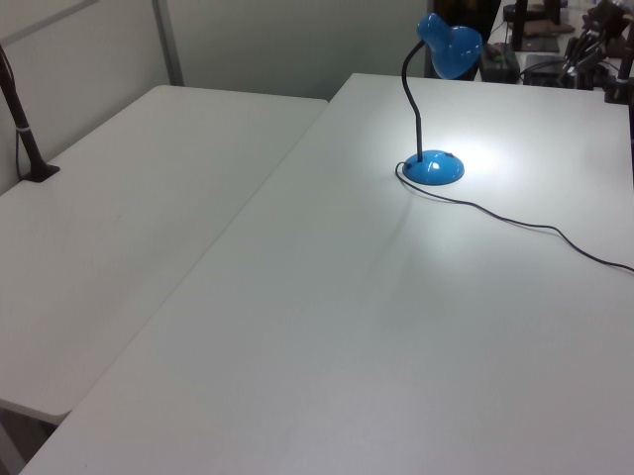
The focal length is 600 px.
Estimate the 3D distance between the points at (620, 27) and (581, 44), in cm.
7.8
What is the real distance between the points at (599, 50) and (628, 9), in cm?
10.1
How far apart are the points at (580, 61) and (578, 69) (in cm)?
2.2
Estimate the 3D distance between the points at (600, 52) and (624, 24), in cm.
8.0
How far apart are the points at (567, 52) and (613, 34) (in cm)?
10.3
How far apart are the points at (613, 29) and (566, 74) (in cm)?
12.2
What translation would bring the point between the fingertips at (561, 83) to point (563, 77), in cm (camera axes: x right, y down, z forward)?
-0.1, -0.9, -1.4
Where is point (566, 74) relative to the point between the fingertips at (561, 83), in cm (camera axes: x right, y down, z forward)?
0.4, -1.5, -1.6
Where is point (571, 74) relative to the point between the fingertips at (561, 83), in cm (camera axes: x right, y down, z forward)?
1.2, -1.3, -2.2
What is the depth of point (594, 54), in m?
1.23
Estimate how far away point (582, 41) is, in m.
1.28
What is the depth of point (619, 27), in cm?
123.3
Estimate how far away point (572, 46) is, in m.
1.32
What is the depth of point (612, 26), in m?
1.23
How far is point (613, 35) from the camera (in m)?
1.24
